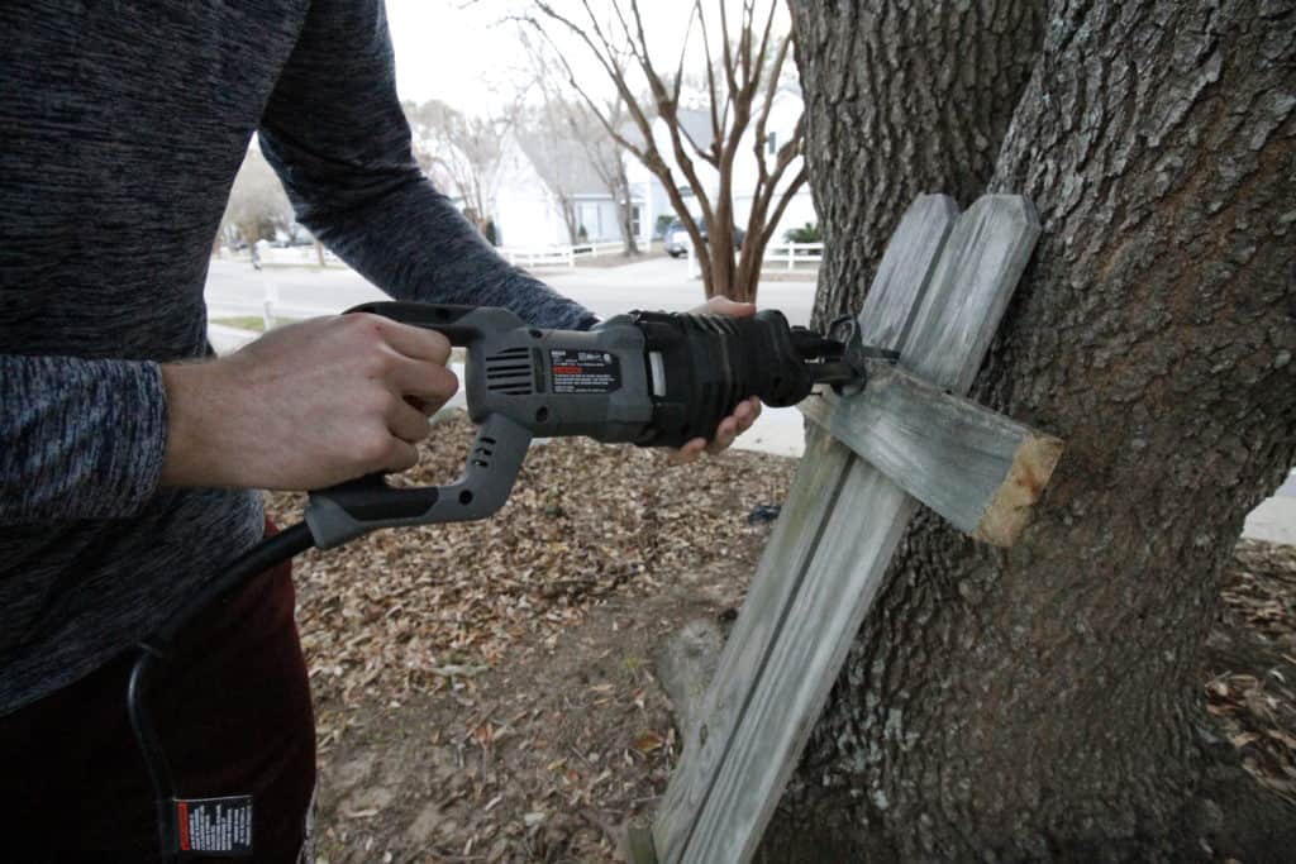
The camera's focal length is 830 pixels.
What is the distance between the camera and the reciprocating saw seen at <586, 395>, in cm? 63.2 cm.
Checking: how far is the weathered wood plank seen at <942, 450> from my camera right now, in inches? 23.4 in.
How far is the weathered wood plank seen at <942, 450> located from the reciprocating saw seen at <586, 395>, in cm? 26.5 cm.
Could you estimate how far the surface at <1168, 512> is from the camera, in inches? 27.7 in.
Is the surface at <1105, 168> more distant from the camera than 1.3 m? No.
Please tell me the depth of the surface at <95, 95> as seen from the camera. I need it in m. 0.522 m.
